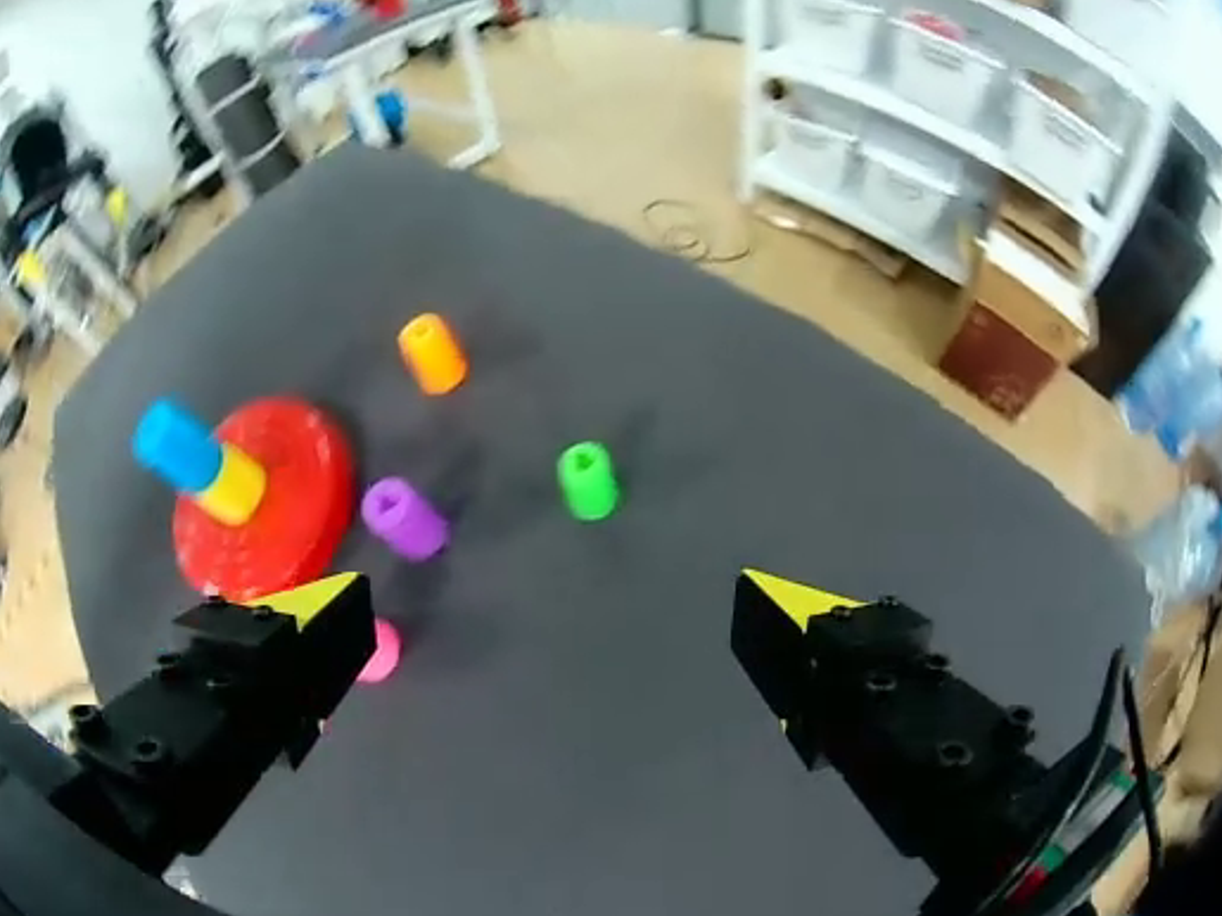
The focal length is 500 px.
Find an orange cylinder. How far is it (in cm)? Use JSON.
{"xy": [425, 342], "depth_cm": 33.4}
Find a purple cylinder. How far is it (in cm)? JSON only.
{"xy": [399, 516], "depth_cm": 26.0}
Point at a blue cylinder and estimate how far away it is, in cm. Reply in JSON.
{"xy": [179, 449], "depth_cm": 23.7}
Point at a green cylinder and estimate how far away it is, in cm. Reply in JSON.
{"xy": [584, 468], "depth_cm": 27.2}
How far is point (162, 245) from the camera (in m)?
2.08
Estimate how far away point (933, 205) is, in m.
1.11
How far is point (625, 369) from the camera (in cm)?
35.7
